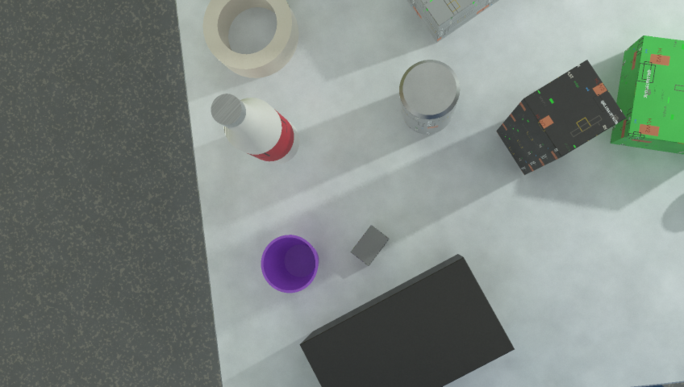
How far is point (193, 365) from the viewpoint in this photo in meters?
1.66

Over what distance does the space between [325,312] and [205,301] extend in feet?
2.96

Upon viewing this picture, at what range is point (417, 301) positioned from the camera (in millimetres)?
722

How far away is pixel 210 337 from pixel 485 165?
3.482 feet

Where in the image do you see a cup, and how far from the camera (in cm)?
(289,264), 83.4 cm

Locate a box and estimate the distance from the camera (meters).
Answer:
(559, 118), 0.609 meters

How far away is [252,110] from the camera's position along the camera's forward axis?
661 mm

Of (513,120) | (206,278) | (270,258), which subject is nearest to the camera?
(513,120)

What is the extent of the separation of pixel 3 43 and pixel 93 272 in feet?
2.20

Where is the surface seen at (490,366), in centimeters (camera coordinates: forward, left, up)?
(80.3, -18.3, -21.3)

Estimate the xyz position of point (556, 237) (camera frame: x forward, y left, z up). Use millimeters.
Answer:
(803, -264, -54)

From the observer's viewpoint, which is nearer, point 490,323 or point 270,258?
point 490,323

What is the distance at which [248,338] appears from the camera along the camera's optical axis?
2.750ft

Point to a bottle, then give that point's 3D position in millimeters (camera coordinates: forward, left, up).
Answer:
[256,128], at (675, 89, 67)

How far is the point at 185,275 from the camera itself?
1.67m

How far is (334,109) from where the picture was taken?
84.2 cm

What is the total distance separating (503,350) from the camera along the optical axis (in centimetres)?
70.9

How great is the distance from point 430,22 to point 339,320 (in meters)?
0.38

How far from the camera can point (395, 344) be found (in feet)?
2.37

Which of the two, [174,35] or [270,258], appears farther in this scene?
[174,35]

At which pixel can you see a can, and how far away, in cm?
[428, 96], 70.8 cm
